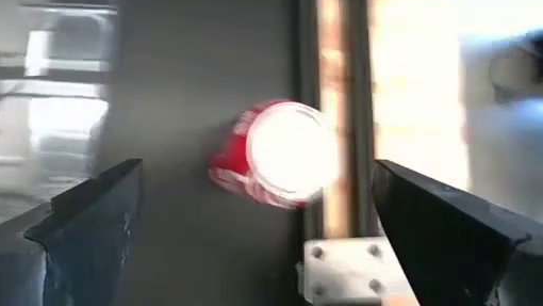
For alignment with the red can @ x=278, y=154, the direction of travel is right.
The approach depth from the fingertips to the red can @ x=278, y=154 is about 7.4 centimeters.
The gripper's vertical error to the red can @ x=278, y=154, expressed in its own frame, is 3.0 centimeters down.
